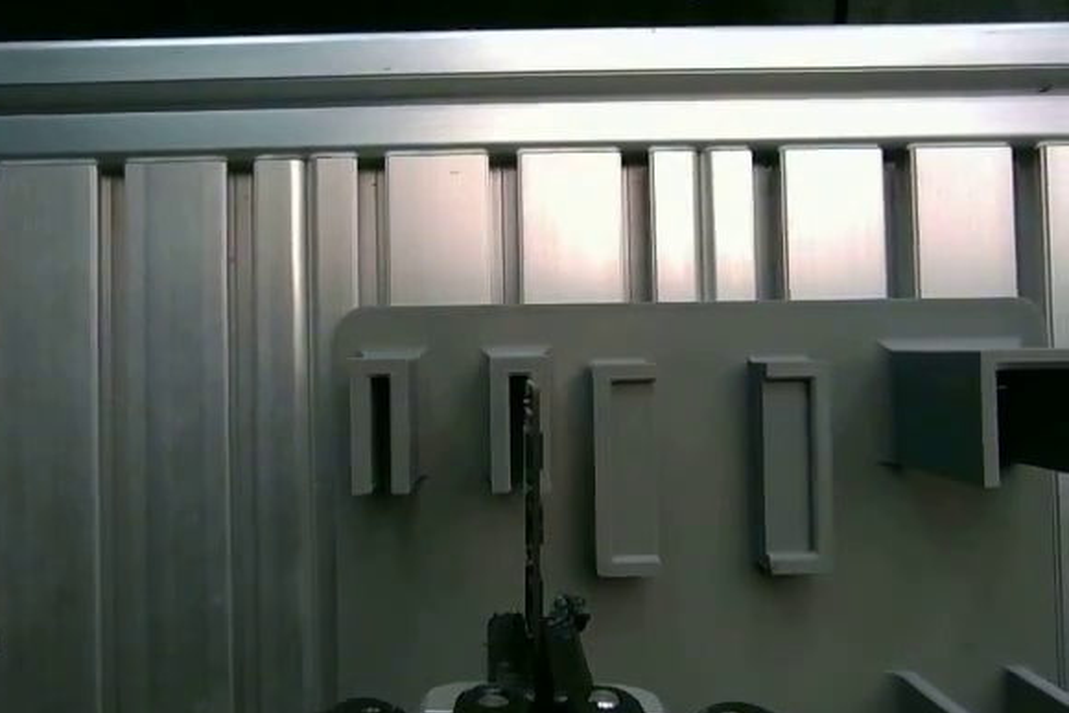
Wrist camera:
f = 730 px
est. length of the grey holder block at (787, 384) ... 5.9 cm.
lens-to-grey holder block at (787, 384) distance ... 20.1 cm.
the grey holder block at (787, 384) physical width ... 2.0 cm.
